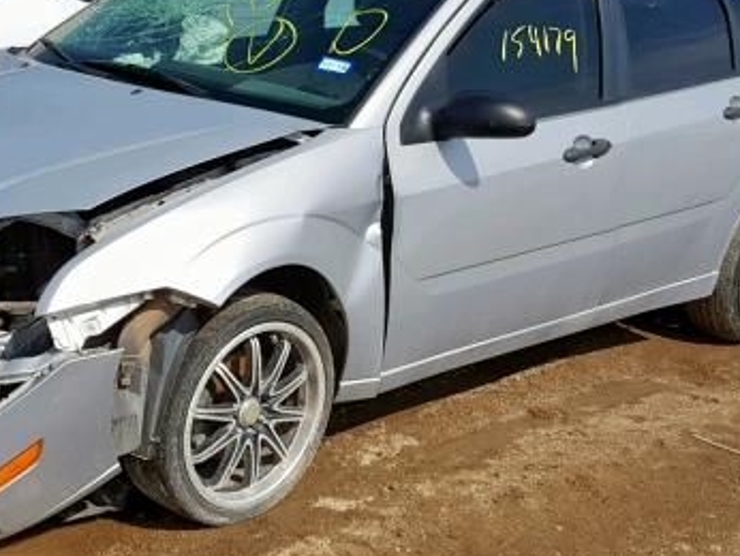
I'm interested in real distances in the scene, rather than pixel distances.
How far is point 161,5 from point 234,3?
0.35m

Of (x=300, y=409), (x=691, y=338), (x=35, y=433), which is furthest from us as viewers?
(x=691, y=338)

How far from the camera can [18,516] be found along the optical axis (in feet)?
11.9

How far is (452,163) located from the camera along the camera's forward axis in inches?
178

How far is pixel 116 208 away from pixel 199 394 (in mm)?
568

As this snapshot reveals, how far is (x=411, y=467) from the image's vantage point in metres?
4.77

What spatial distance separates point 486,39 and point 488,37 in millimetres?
17

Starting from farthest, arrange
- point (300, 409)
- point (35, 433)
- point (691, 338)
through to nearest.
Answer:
point (691, 338), point (300, 409), point (35, 433)

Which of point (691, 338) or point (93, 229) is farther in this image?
point (691, 338)

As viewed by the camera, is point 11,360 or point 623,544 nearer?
point 11,360

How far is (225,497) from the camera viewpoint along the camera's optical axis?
4.13 meters

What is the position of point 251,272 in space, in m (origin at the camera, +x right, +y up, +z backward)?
(-0.33, 0.02, -3.90)

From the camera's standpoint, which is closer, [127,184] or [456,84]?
[127,184]

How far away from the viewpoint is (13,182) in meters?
3.76

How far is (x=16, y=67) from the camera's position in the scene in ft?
16.0

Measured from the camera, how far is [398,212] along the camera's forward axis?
14.3 feet

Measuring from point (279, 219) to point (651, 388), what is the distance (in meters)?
2.37

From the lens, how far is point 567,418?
17.6ft

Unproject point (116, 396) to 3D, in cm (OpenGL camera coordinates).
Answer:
(-67, -31, -369)

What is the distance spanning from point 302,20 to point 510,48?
2.38 feet

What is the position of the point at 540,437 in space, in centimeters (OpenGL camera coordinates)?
(62, -58, -515)

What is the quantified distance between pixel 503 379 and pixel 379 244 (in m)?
1.53

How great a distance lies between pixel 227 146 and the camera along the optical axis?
13.4 feet
